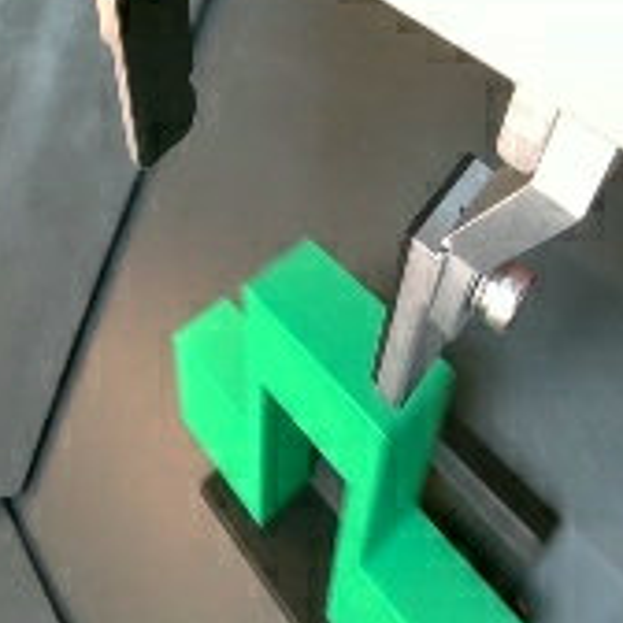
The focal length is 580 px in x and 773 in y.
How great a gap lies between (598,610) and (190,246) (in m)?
0.232

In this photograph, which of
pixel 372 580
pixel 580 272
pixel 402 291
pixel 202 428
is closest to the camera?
pixel 402 291

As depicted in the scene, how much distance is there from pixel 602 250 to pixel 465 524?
0.300ft

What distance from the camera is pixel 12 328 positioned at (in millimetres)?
356

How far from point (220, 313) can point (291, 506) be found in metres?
0.073

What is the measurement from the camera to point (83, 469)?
1.178 ft

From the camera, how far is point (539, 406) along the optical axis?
0.754ft

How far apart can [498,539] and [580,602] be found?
0.100ft

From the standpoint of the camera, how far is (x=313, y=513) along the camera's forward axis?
25.8cm

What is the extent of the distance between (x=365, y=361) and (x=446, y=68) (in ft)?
0.434

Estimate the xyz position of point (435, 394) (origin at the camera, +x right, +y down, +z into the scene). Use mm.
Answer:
(36, 19, 174)

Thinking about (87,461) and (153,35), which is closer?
(153,35)

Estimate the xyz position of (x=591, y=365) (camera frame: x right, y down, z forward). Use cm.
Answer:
(10.1, 1.5, 22.3)

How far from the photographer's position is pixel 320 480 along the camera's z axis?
26.5 cm

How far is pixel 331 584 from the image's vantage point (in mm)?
239

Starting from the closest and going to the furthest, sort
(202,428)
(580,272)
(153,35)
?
(153,35) < (580,272) < (202,428)

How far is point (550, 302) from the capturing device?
0.760ft

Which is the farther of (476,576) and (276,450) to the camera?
(276,450)

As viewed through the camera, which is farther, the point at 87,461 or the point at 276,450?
the point at 87,461

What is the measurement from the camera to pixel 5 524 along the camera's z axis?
0.385 m

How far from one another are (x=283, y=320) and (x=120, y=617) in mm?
228

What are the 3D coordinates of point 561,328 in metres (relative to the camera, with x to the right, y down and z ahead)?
(0.093, 0.005, 0.229)

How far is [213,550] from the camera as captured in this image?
0.300 metres
